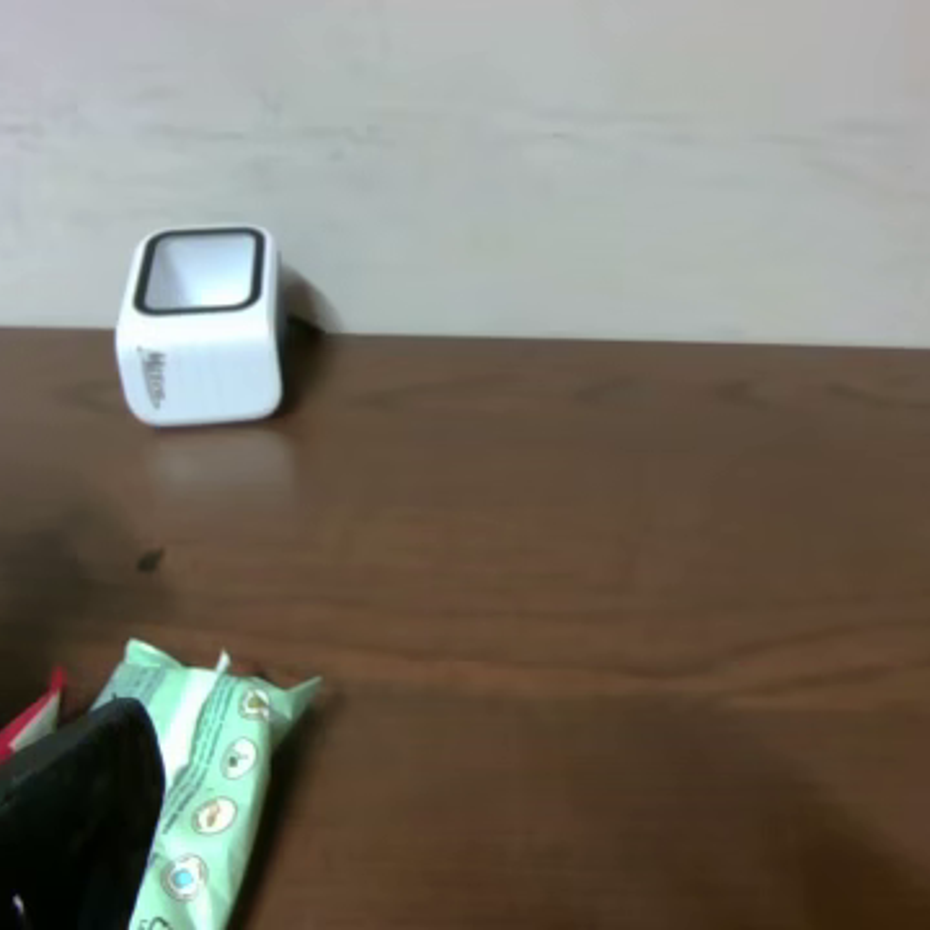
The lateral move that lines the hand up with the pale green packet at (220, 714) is 11 cm to the left.
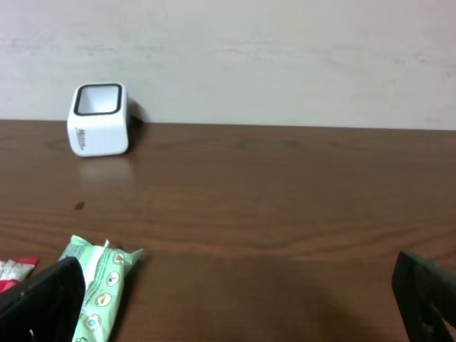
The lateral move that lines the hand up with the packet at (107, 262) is 11 cm to the left.
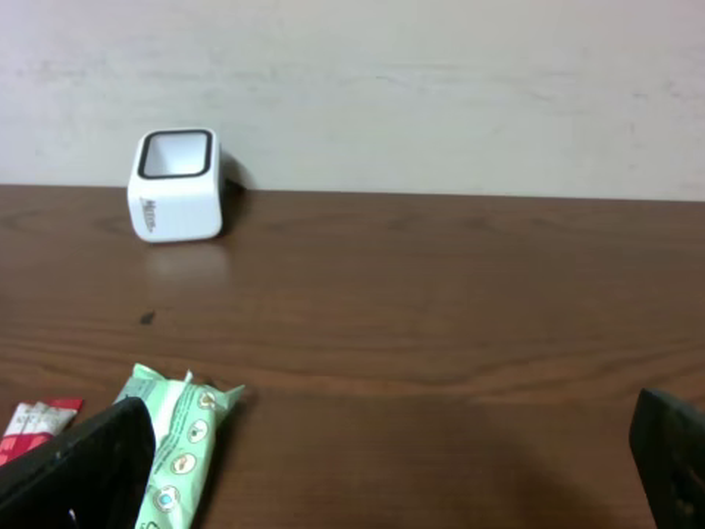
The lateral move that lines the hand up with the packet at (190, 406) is 11 cm to the left.
